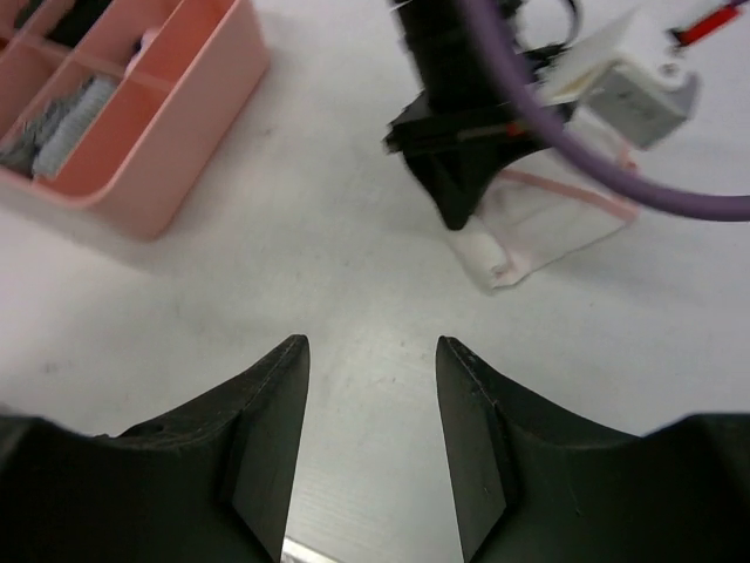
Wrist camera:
> gripper has to go right for the pink tray at 138,158?
1) Yes
2) No
2)
> Depth reading at the pink tray at 138,158?
1) 217 millimeters
2) 104 millimeters
3) 150 millimeters
4) 313 millimeters
4)
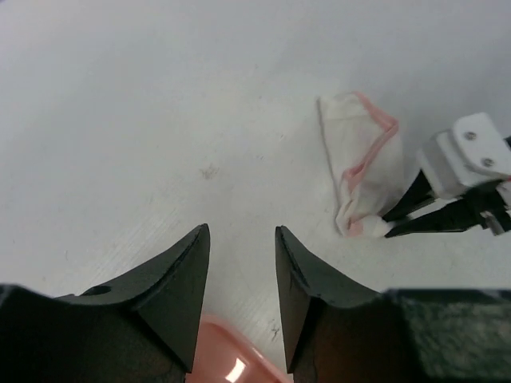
> gripper has to go right for the pink tray at 227,358?
1) Yes
2) No
2)
> Depth reading at the pink tray at 227,358?
1) 615 millimeters
2) 1314 millimeters
3) 288 millimeters
4) 135 millimeters
3)
